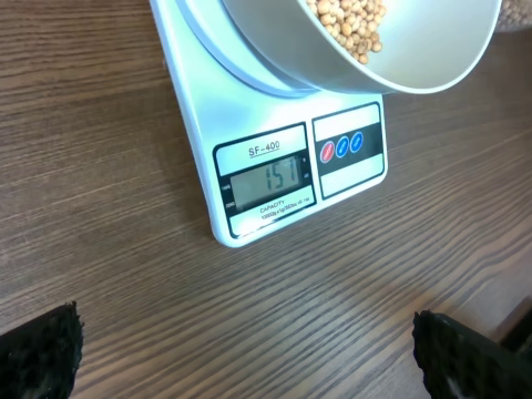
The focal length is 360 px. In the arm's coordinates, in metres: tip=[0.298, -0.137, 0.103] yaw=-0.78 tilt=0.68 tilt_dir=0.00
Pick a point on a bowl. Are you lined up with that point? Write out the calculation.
Bowl: pixel (435, 32)
Spot straight below the gripper: (147, 260)
Error right in the picture ≈ 0.140 m
Error up in the picture ≈ 0.130 m
Picture right, in the arm's axes = (cos(yaw), sin(yaw)) = (cos(-0.78), sin(-0.78)) = (0.711, -0.703)
Picture up, in the arm's axes = (-sin(yaw), cos(yaw)) = (0.703, 0.711)
Move = error right × picture right + error up × picture up = 0.140 × (0.711, -0.703) + 0.130 × (0.703, 0.711) = (0.191, -0.006) m
Goal = tip + move = (0.298, -0.137) + (0.191, -0.006) = (0.489, -0.143) m
Length of the move = √(0.191² + (-0.006)²) = 0.191 m
Lined up (within 0.02 m)? 0.191 ≥ 0.02, so no
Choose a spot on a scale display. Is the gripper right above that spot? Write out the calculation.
Scale display: pixel (272, 178)
Spot straight below the gripper: (147, 260)
Error right in the picture ≈ 0.069 m
Error up in the picture ≈ 0.047 m
Picture right, in the arm's axes = (cos(yaw), sin(yaw)) = (cos(-0.78), sin(-0.78)) = (0.711, -0.703)
Picture up, in the arm's axes = (-sin(yaw), cos(yaw)) = (0.703, 0.711)
Move = error right × picture right + error up × picture up = 0.069 × (0.711, -0.703) + 0.047 × (0.703, 0.711) = (0.082, -0.015) m
Goal = tip + move = (0.298, -0.137) + (0.082, -0.015) = (0.380, -0.152) m
Length of the move = √(0.082² + (-0.015)²) = 0.083 m
Lined up (within 0.02 m)? 0.083 ≥ 0.02, so no
